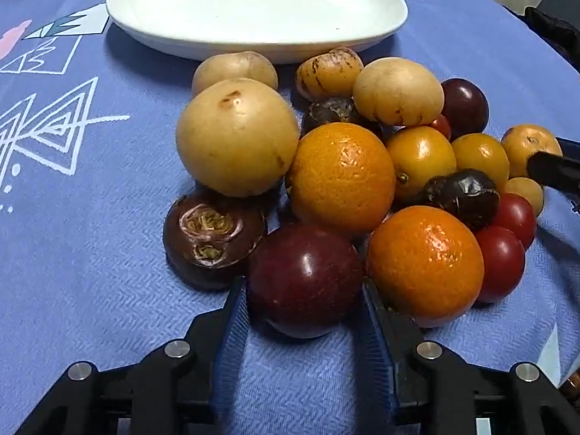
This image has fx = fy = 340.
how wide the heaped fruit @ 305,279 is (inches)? Around 1.5 inches.
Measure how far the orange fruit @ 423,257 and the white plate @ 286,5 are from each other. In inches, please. Around 10.5 inches.
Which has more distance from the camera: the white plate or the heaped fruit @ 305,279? The white plate.
